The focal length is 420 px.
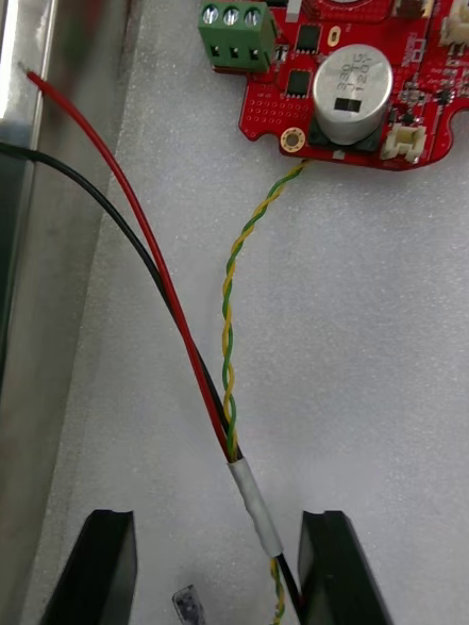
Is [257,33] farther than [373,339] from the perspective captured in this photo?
No

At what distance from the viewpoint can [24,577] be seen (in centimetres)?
12.7

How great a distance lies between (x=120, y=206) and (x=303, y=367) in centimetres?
6.8

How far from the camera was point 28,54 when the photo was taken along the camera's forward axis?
0.285ft

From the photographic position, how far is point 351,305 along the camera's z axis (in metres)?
0.116

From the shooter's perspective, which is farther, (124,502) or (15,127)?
(124,502)

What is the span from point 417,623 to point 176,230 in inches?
5.40

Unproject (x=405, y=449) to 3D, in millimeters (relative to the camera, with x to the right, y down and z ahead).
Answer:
(49, 39, 120)

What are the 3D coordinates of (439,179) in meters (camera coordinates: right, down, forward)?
(0.054, -0.035, 0.111)

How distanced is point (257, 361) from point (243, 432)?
0.022 metres

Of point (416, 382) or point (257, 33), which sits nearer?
point (257, 33)

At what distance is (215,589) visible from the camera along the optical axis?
128mm

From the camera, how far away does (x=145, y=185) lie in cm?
11.6

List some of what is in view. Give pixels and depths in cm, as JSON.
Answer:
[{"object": "round red circuit board", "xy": [357, 65], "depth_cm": 8.6}]

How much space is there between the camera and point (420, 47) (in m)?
0.098

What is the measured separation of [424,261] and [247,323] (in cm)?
5.1

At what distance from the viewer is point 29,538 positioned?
4.87 inches

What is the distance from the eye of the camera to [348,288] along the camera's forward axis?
116 mm
